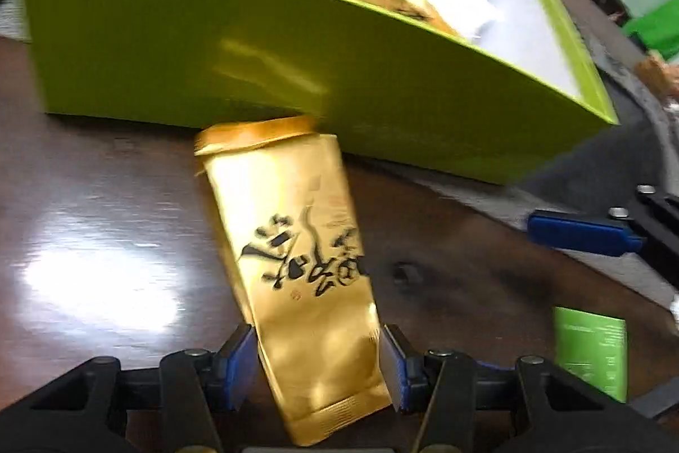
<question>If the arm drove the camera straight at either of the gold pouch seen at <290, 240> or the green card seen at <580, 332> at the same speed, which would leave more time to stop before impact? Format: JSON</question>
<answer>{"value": "the green card"}</answer>
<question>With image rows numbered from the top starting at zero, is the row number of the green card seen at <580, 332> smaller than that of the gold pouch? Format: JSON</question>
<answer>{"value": "no"}</answer>
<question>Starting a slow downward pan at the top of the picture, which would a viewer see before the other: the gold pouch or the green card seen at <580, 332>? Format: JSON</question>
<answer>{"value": "the gold pouch"}</answer>
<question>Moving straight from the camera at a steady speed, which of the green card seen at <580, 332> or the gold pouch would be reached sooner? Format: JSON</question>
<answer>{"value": "the gold pouch"}</answer>
